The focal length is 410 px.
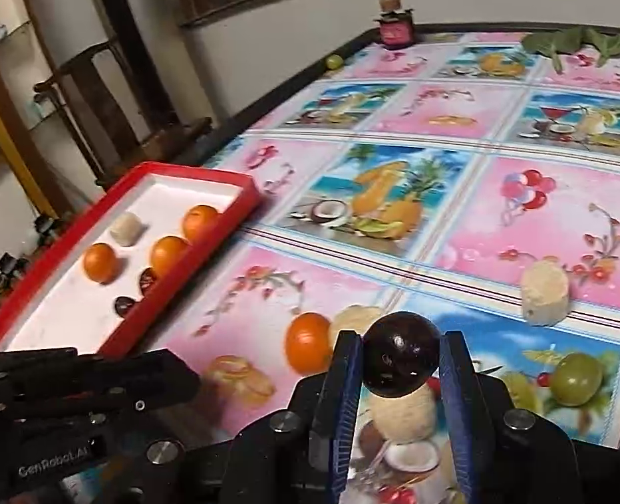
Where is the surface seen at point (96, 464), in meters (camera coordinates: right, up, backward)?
(-0.090, -0.083, -0.132)

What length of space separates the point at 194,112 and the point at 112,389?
2.082 m

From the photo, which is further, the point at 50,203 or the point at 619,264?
the point at 50,203

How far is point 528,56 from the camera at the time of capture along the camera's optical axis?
1.468 ft

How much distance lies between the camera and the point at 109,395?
6.64 inches

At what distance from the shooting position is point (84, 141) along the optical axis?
5.376 feet

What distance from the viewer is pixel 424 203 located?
296 millimetres

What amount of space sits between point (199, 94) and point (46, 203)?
98.9 cm

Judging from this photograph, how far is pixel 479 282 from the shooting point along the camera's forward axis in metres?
0.224

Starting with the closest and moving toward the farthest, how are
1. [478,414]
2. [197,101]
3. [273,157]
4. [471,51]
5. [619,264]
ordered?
[478,414], [619,264], [273,157], [471,51], [197,101]

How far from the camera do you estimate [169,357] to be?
0.725 feet

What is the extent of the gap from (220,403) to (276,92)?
1.719ft

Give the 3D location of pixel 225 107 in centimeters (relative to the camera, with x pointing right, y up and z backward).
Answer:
(-50.7, 80.9, -221.1)

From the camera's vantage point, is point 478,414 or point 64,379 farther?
point 64,379

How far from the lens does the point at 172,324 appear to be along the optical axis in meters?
0.297

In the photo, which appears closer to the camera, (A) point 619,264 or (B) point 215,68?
(A) point 619,264

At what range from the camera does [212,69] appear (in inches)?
81.36

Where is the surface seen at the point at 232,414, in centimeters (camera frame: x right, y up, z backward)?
(-4.8, -9.2, -22.1)

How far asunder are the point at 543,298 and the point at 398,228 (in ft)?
0.418

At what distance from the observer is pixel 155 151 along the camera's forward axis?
5.152ft

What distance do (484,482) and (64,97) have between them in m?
1.987

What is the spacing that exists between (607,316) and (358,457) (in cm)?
14.8

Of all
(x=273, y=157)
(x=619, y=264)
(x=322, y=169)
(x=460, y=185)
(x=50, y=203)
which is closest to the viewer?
(x=619, y=264)
